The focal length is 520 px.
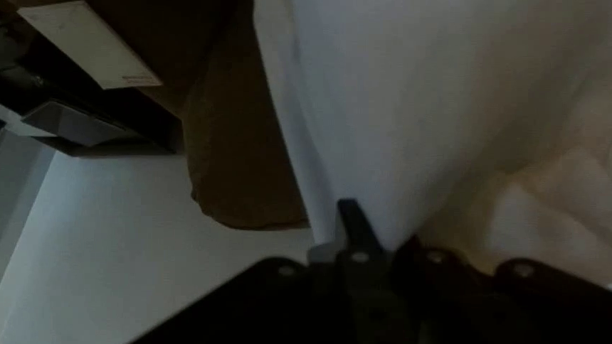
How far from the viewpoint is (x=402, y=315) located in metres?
0.10

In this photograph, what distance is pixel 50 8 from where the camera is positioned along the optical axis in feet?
2.23

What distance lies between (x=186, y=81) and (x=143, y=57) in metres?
0.08

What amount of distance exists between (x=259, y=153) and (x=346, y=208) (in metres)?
0.56

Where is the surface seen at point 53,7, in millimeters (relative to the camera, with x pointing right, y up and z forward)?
(-337, 220, 679)

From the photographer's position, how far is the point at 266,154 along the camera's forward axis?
2.318 ft

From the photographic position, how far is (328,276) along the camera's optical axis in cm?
12.7

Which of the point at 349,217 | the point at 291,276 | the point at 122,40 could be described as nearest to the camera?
the point at 291,276

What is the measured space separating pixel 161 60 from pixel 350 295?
717 mm

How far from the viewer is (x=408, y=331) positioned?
93 mm

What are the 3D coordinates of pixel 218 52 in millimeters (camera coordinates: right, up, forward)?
(-129, 175, 762)

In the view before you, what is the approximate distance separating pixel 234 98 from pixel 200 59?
10.3 cm

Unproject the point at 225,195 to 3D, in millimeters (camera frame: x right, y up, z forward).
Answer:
(-117, -34, 752)

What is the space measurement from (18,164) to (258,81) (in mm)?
2191

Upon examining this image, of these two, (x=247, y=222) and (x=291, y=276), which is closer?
(x=291, y=276)

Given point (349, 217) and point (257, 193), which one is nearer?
point (349, 217)

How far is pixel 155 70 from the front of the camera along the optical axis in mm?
770

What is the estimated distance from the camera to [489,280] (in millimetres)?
126

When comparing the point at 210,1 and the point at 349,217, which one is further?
the point at 210,1

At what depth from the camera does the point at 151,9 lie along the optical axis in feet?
2.33

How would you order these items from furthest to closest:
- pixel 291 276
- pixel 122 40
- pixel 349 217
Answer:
pixel 122 40, pixel 349 217, pixel 291 276

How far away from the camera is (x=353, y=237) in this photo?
142mm
